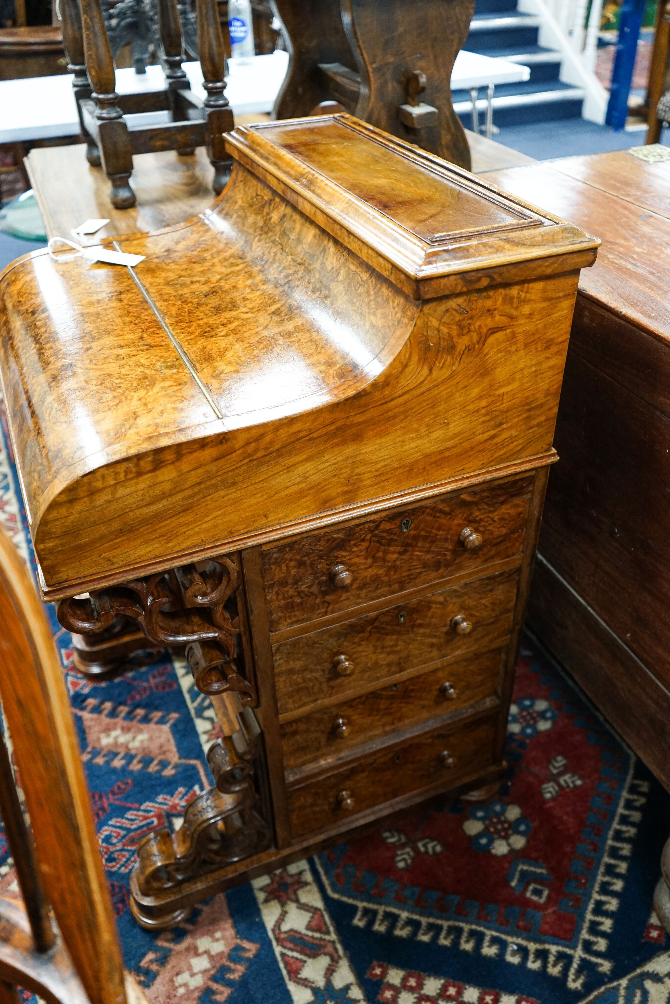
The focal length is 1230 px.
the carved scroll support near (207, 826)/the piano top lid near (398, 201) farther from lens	the carved scroll support
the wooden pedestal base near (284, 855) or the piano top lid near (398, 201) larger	the wooden pedestal base
